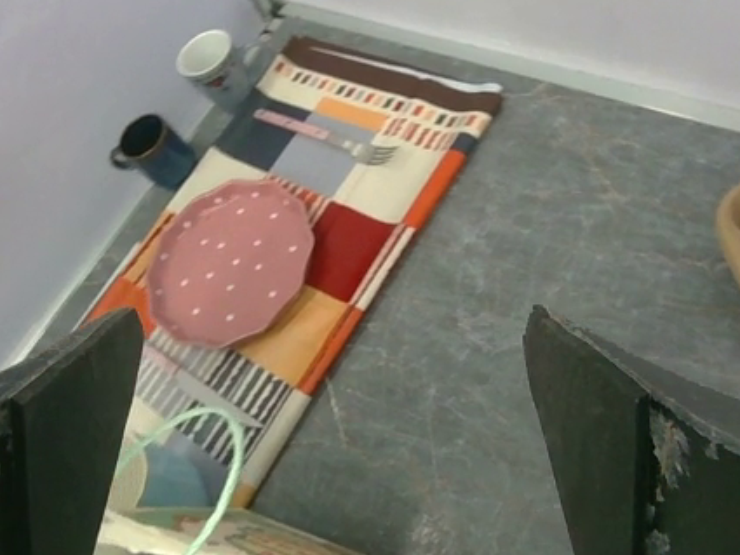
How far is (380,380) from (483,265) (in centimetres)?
14.0

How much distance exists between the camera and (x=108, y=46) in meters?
0.78

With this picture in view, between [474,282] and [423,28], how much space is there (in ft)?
1.11

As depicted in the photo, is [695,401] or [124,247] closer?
[695,401]

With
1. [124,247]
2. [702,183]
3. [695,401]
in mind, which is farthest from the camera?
[124,247]

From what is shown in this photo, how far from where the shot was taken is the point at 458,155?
67.9 centimetres

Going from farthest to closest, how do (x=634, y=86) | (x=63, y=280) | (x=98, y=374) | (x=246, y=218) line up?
(x=63, y=280) > (x=246, y=218) > (x=634, y=86) > (x=98, y=374)

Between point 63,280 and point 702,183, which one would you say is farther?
point 63,280

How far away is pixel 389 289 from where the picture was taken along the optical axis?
65.3 centimetres

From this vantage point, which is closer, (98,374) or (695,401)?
(695,401)

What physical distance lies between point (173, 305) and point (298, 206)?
17.0 cm

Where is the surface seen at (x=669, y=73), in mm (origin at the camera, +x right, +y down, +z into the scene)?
(281, -191, 634)

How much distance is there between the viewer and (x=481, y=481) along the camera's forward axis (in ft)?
1.81

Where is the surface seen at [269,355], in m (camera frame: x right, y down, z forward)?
(-0.098, 0.075, 0.661)

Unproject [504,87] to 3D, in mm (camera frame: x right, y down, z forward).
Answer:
(141, -200, 710)

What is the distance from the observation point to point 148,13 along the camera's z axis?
31.63 inches

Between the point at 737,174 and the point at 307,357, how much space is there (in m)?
0.41

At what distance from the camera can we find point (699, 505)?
3.28 inches

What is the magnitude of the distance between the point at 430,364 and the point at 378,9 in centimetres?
45.5

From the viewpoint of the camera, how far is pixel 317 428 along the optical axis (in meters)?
0.62

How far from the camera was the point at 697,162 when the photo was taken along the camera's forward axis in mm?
603

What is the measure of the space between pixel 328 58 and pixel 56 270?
43.6 centimetres

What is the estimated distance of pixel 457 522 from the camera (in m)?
0.55
